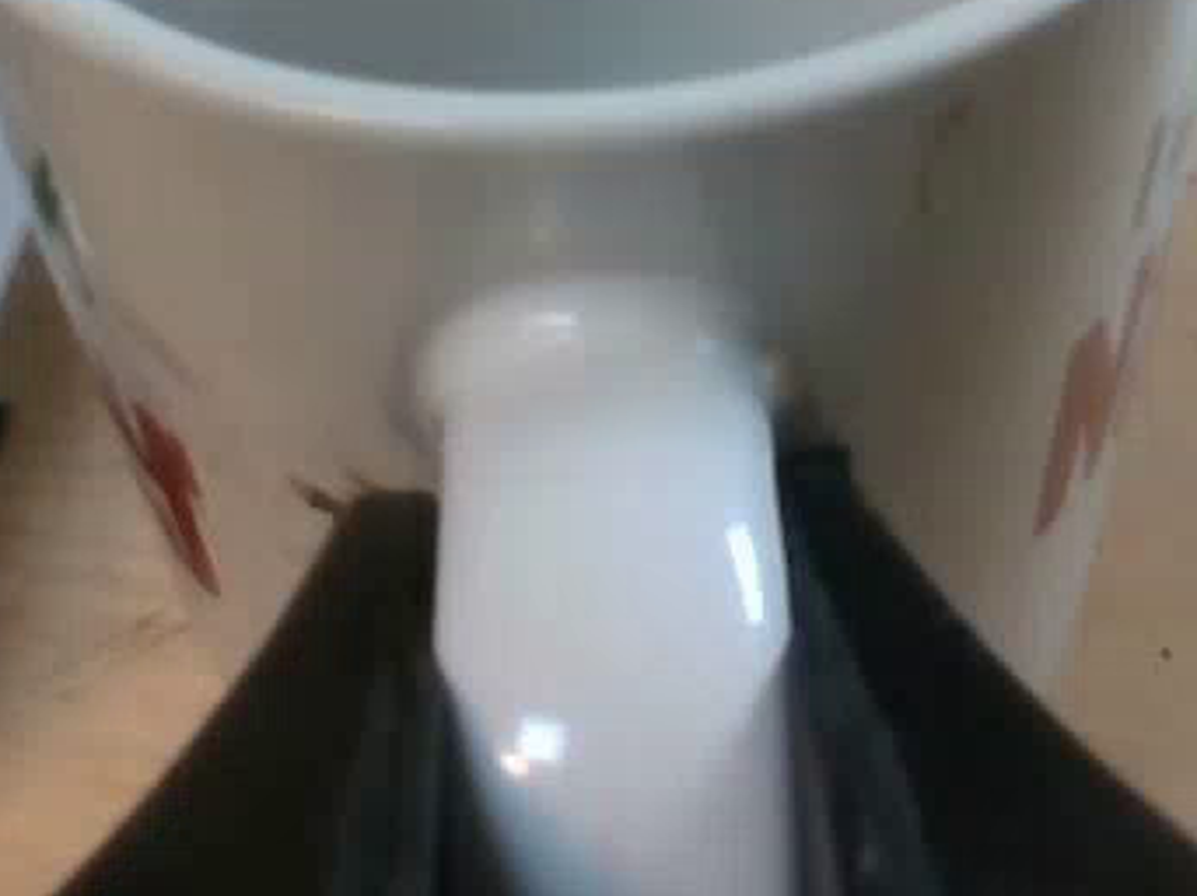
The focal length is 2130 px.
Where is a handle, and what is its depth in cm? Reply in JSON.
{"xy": [610, 561], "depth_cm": 10.0}
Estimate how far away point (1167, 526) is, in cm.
25.4
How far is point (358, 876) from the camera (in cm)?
7.8
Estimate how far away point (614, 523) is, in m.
0.10
